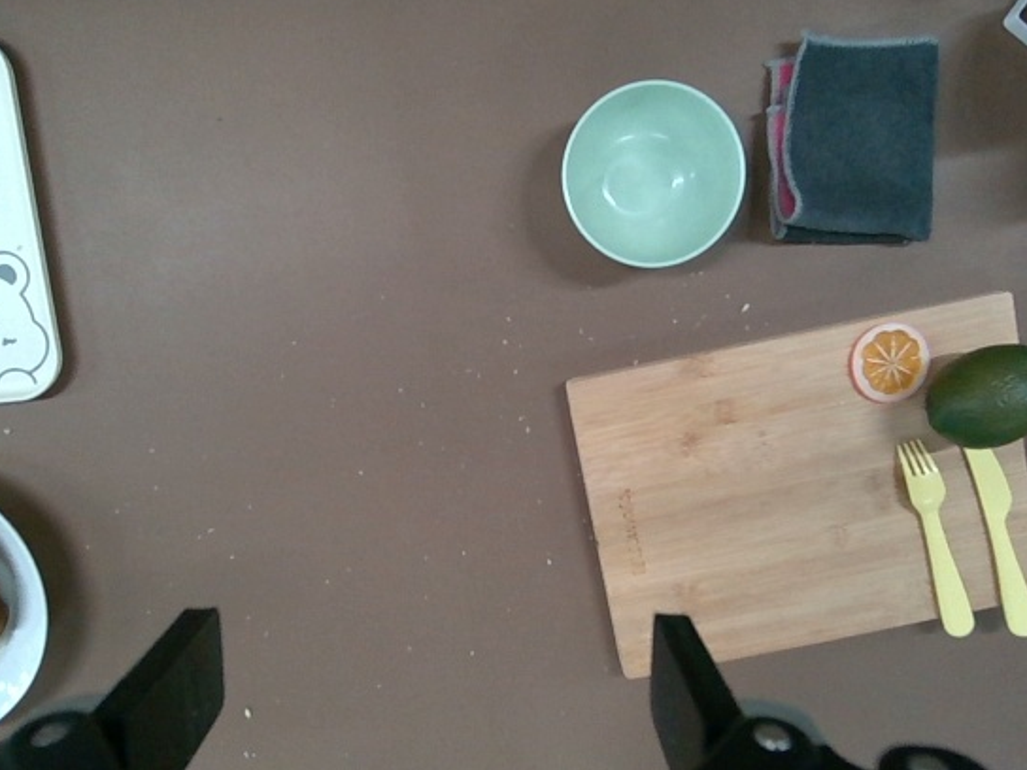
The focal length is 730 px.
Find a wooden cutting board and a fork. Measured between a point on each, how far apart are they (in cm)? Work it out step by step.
Wooden cutting board: at (754, 514), depth ≈ 54.3 cm
Fork: at (925, 484), depth ≈ 52.9 cm
Gap across the image ≈ 12.3 cm
Depth gap = 54.3 - 52.9 = 1.4 cm
Straight-line distance = √(gap across the image² + depth gap²) = √(12.3² + 1.4²) = 12.4 cm
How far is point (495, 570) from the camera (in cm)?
56.8
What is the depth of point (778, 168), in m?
0.505
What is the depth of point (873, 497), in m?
0.541
